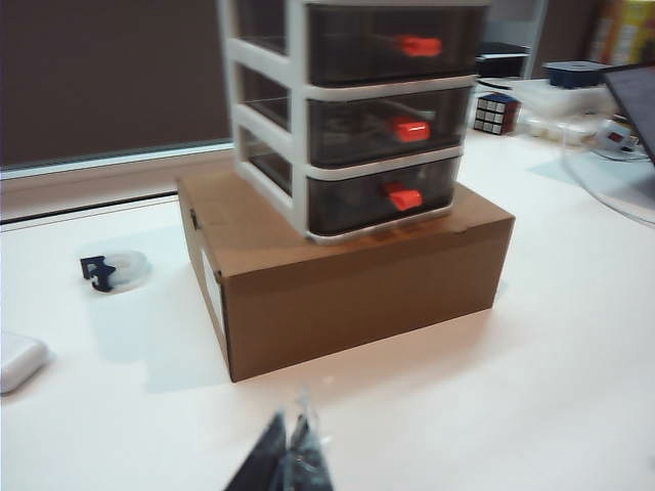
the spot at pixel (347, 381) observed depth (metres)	0.338
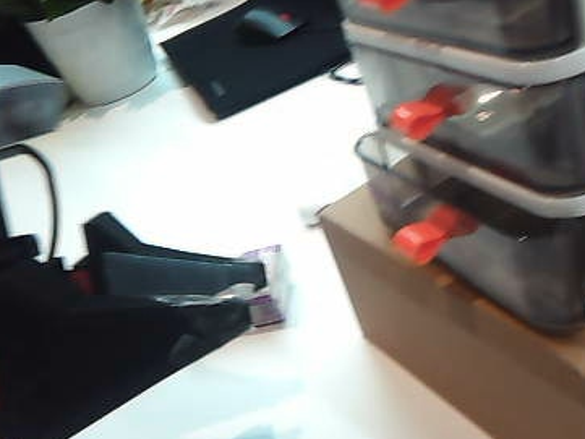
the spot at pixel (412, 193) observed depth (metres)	0.321
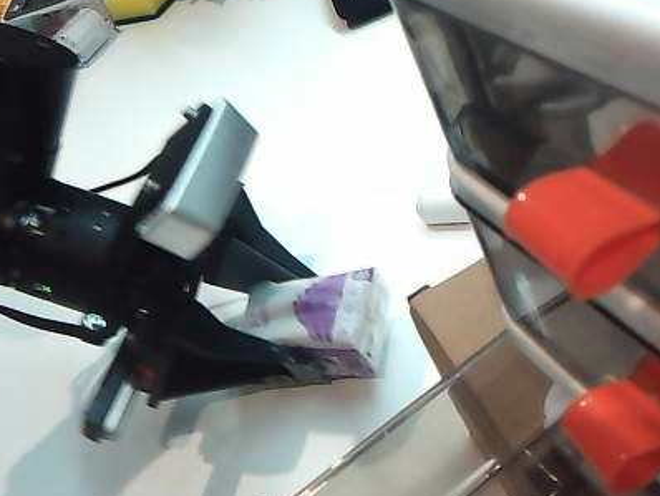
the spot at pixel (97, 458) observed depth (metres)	0.416
